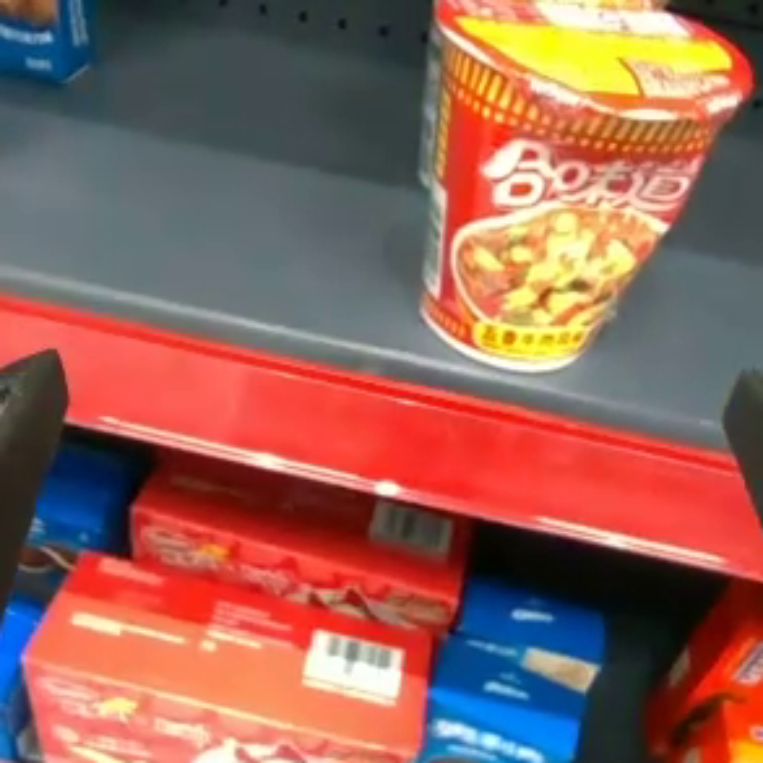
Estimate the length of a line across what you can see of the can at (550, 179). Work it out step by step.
Real size: about 7.7 cm
Endpoints: (437, 173), (692, 187)
Apparent size = sqrt((692 - 437)^2 + (187 - 173)^2) = 255 px
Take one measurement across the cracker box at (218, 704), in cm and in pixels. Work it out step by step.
Real size: about 23.2 cm
Endpoints: (25, 658), (415, 752)
Apparent size = sqrt((415 - 25)^2 + (752 - 658)^2) = 401 px
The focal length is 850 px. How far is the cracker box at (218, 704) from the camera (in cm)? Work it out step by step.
Depth = focal length * real size / apparent size = 850 * 23.2 / 401 = 49.2 cm
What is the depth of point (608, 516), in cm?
28.1
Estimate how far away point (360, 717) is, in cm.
49.5
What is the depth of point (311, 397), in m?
0.288
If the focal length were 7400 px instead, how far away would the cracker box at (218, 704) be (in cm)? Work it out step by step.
Depth = focal length * real size / apparent size = 7400 * 23.2 / 401 = 428.1 cm
